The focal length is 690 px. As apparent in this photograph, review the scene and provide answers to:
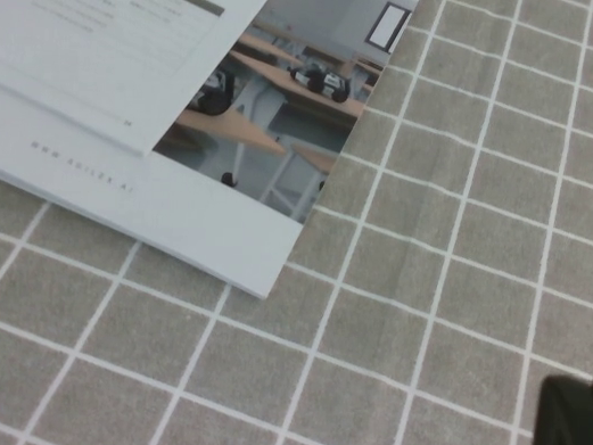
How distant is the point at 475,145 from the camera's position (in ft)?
1.301

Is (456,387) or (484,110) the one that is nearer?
(456,387)

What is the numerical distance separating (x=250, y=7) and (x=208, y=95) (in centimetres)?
7.2

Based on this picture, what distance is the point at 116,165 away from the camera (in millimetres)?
343

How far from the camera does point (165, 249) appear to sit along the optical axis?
12.90 inches

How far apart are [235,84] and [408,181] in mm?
108

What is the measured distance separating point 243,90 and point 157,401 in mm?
174

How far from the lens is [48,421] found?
284 mm

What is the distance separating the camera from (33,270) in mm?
318

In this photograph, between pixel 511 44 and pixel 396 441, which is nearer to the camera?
pixel 396 441

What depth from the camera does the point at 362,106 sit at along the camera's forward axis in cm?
39.5

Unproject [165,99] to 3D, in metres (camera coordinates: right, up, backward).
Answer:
(-0.068, 0.064, -0.365)

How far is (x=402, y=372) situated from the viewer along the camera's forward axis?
31.6 cm

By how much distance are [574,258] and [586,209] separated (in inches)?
1.38

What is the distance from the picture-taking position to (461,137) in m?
0.398

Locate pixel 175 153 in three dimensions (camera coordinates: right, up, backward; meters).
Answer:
(-0.061, 0.035, -0.351)

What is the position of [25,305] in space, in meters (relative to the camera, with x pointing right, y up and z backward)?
(-0.119, -0.037, -0.308)

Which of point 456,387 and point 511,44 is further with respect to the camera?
point 511,44

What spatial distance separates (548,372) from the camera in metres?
0.326

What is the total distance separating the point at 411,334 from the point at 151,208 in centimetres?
13.8

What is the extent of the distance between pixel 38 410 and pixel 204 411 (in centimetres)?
6.7
